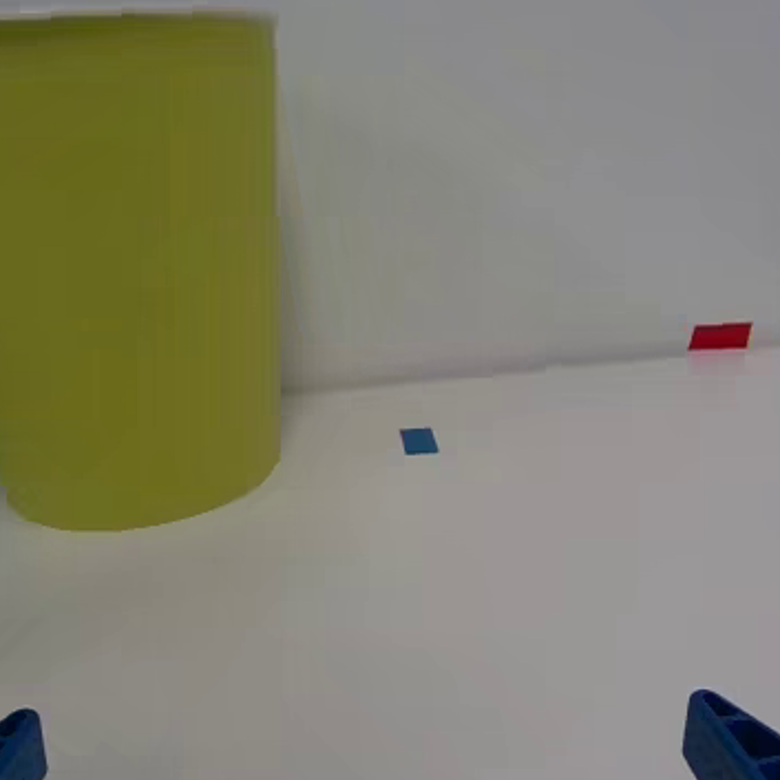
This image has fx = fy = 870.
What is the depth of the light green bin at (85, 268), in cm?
39.0
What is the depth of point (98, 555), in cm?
41.3
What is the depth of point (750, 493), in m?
0.429
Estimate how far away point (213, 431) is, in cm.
43.0
